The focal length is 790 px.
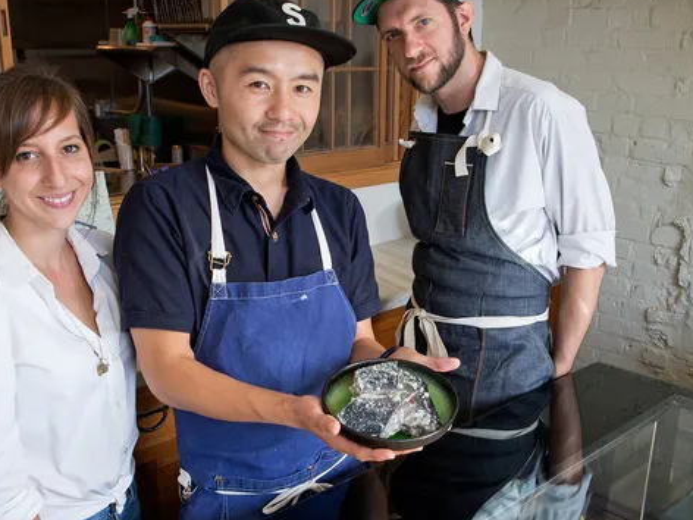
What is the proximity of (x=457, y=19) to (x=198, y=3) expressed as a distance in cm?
210

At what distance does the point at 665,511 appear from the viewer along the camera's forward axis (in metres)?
1.25

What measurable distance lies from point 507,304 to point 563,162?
32 centimetres

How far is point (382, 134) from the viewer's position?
336cm

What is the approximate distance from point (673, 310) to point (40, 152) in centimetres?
250

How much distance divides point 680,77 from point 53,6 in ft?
14.1

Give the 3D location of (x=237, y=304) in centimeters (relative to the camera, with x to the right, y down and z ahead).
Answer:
(-18, 7, 126)

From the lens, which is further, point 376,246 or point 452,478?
point 376,246

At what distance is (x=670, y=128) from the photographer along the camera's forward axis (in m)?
2.91

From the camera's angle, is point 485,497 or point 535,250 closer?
point 485,497

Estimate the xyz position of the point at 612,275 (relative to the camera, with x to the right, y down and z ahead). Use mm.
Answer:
(1044, 63, 3143)

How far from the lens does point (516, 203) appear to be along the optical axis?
1704mm

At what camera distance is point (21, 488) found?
114 cm

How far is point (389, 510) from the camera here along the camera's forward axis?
110cm

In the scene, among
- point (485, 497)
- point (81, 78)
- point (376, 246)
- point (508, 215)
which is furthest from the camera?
point (81, 78)

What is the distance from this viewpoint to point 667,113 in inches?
115

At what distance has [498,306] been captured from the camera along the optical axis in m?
1.74

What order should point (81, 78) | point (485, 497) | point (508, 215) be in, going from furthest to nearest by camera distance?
point (81, 78) > point (508, 215) > point (485, 497)

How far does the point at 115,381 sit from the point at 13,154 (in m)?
0.39

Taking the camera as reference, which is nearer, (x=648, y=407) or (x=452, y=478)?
(x=452, y=478)

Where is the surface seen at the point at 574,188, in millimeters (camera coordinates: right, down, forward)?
(476, -147, 1681)

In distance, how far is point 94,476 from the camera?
1.26 m

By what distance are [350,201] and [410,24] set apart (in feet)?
1.60
